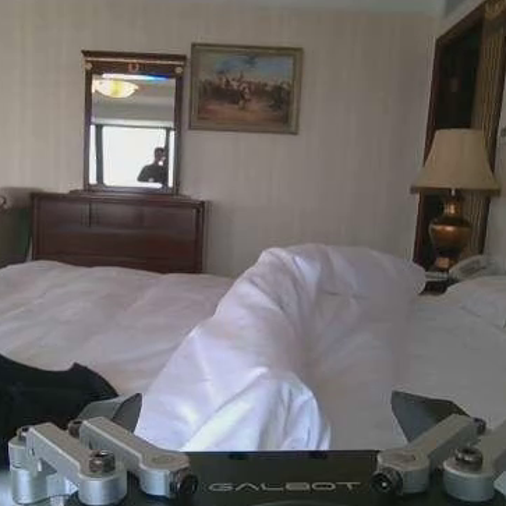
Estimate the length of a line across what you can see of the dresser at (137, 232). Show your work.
Physical span: about 112.1 cm
Opposite edges: (32, 229), (202, 235)
Apparent span = sqrt((202 - 32)^2 + (235 - 229)^2) = 170 px
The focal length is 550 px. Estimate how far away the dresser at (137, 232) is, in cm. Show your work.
Distance = focal length * physical span / apparent span = 550 * 112.1 / 170 = 362.7 cm
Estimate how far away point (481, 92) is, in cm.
298.8
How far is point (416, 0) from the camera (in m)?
3.801
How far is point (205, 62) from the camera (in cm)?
387.2
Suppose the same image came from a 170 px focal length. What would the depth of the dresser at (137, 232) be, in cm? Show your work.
Distance = focal length * physical span / apparent span = 170 * 112.1 / 170 = 112.1 cm
